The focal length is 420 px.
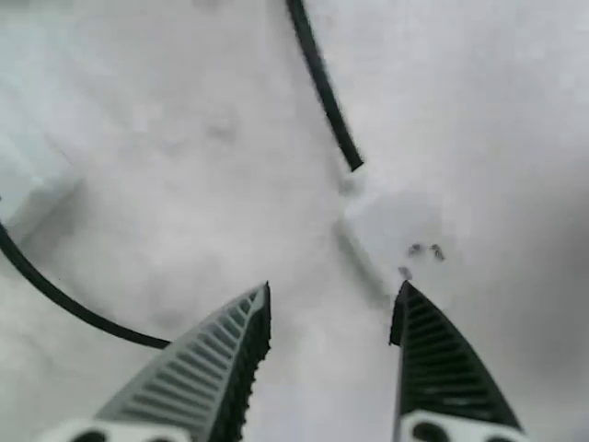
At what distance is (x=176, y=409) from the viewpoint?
8.2 centimetres

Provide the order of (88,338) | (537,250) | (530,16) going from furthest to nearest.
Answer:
(88,338) → (537,250) → (530,16)

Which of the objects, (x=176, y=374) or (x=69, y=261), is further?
(x=69, y=261)

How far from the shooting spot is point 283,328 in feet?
0.517

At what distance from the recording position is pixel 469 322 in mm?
157

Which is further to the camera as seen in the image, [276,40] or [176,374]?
[276,40]

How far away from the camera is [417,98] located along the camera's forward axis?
128 millimetres

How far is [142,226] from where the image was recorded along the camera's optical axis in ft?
0.481

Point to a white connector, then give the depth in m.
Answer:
(396, 236), 0.146 m

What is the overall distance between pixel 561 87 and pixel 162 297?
0.151m

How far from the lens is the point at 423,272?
0.493 feet

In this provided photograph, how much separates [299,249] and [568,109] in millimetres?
95

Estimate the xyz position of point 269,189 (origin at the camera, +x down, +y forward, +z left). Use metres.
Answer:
(-0.009, 0.139, 0.006)

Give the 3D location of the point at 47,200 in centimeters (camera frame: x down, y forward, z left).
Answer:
(-0.5, 13.0, 7.4)

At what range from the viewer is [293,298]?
153 millimetres

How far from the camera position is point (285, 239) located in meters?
0.145

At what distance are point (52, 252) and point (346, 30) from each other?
0.417 feet
